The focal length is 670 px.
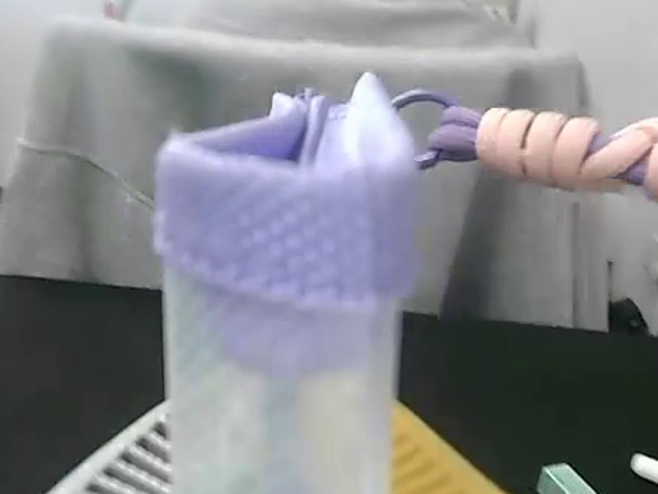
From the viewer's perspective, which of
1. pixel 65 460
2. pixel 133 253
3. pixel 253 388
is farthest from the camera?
pixel 133 253

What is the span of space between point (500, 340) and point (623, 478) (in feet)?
0.441

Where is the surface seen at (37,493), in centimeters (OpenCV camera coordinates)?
(-14.8, 12.5, 34.4)

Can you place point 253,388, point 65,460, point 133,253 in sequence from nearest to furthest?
point 253,388, point 65,460, point 133,253

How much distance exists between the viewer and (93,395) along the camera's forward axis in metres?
0.411

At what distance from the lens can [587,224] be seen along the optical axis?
0.606 metres

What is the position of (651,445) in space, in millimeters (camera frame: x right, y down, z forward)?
(194, 120, 421)

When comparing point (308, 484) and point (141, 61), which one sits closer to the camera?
point (308, 484)

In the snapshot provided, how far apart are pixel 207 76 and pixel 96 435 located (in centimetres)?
25.1

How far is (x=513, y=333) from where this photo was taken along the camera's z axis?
51.5 cm

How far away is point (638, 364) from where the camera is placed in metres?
0.495

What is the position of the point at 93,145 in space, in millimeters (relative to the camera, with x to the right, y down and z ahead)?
(-169, -73, 476)

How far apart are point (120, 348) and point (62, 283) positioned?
102 mm

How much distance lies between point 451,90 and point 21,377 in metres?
0.368

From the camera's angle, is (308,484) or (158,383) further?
(158,383)

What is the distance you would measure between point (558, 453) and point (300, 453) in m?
0.378

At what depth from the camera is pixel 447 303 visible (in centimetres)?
57.9

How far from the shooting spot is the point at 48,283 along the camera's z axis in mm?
519

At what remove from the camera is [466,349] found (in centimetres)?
49.2

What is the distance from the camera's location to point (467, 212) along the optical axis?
1.827 ft

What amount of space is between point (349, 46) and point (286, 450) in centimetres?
52.3

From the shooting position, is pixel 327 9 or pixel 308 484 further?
pixel 327 9

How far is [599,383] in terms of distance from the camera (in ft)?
1.550
